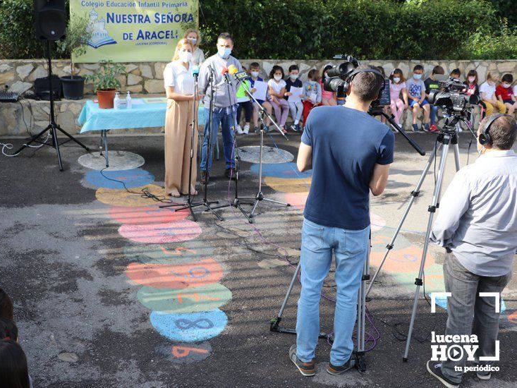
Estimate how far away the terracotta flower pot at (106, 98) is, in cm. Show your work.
Opposite edges: (95, 93), (115, 93)
Actual size ≈ 28.1 cm
Apparent size = 115 - 95 = 20 px
Focal length ≈ 610 px
Depth = focal length · actual size / apparent size = 610 · 28.1 / 20 = 857.0 cm
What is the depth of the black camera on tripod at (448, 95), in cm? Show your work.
Opposite edges: (426, 91), (479, 99)
Actual size ≈ 37.5 cm
Apparent size = √((479 - 426)² + (99 - 91)²) = 54 px
Depth = focal length · actual size / apparent size = 610 · 37.5 / 54 = 423.6 cm
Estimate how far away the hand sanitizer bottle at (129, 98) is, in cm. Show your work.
Opposite edges: (128, 90), (129, 108)
Actual size ≈ 25.2 cm
Apparent size = √((129 - 128)² + (108 - 90)²) = 18 px
Depth = focal length · actual size / apparent size = 610 · 25.2 / 18 = 854.0 cm
